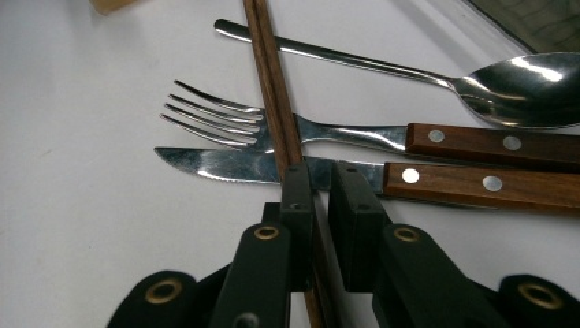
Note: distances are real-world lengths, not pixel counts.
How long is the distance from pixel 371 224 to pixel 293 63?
10.7 centimetres

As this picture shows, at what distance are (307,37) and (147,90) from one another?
0.09 meters

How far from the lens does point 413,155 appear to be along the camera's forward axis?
121 millimetres

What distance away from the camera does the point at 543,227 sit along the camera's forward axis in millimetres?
105

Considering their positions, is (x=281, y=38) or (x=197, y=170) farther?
(x=281, y=38)

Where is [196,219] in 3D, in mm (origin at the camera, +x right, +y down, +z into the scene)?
(-39, 23, 126)

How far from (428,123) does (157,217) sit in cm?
12.4

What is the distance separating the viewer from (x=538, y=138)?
108mm

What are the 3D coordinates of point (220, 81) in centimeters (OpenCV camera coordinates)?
(-3.6, -4.4, 15.6)

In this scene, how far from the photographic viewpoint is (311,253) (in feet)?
0.24

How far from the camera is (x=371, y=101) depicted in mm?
137

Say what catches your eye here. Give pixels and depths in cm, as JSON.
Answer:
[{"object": "wooden chopsticks", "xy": [270, 88], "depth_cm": 14.0}]

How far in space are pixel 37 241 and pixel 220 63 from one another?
12.1 centimetres

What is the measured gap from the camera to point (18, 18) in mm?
212

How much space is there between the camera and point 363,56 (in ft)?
0.49

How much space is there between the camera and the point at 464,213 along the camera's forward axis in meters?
0.11

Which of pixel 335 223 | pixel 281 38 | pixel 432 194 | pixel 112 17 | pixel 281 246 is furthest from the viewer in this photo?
pixel 112 17
